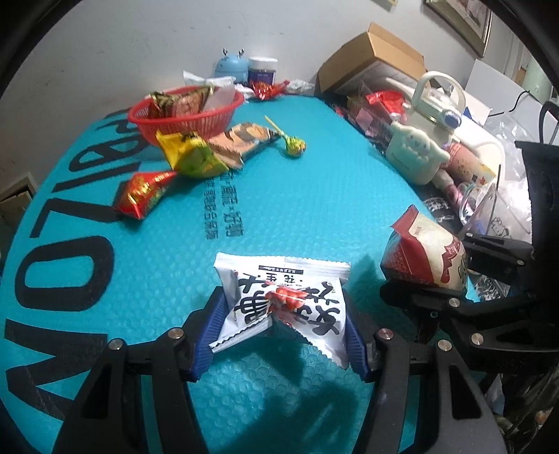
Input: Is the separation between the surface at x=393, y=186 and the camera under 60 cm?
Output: Yes
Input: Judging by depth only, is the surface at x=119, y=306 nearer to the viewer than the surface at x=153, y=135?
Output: Yes
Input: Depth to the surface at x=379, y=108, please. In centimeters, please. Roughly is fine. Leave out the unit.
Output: 36
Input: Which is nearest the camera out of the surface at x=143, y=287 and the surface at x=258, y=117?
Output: surface at x=143, y=287
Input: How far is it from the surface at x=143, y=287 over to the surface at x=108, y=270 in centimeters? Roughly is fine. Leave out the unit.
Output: 4
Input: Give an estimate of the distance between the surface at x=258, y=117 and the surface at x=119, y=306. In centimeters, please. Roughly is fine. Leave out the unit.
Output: 36
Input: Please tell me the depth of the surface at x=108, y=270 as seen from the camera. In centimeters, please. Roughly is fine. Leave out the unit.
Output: 14
